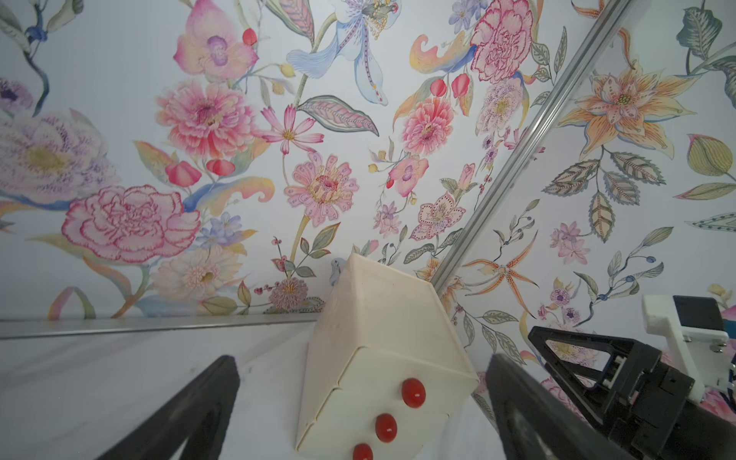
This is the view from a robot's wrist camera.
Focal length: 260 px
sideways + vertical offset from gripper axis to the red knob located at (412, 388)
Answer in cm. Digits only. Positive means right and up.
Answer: (+5.9, -22.6)
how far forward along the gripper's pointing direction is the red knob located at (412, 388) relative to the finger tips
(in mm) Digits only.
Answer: 137
